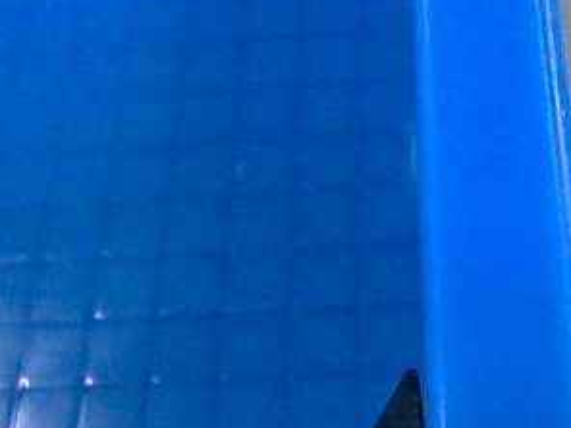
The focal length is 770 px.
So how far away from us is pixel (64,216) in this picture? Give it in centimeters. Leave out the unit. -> 28.2
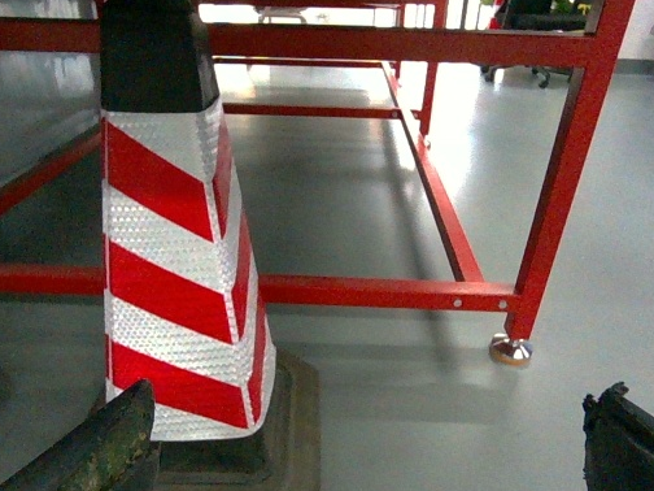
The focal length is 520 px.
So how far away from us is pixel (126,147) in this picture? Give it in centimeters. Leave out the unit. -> 53.8
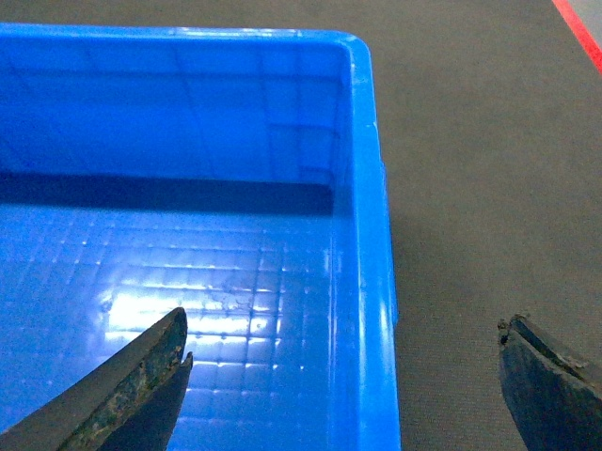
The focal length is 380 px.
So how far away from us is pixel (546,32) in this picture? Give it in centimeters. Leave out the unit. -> 65.0
